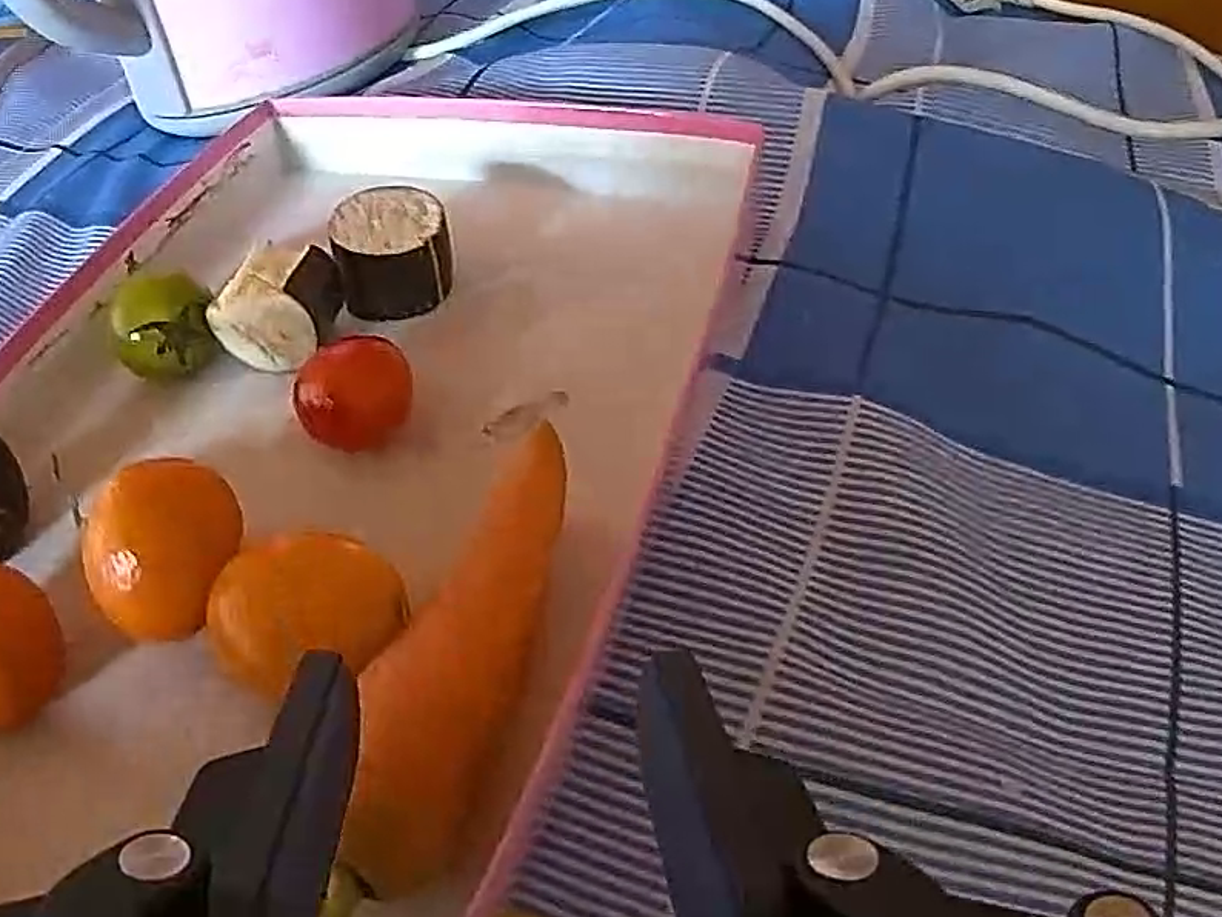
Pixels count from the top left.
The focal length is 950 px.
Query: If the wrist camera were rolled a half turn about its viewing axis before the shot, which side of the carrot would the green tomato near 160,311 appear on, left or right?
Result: right
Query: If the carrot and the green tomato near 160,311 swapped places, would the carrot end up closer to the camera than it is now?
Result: no
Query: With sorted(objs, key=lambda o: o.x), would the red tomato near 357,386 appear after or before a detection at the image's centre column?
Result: before
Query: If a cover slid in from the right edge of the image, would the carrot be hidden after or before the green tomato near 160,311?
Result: before
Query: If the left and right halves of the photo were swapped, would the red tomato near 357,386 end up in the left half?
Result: no
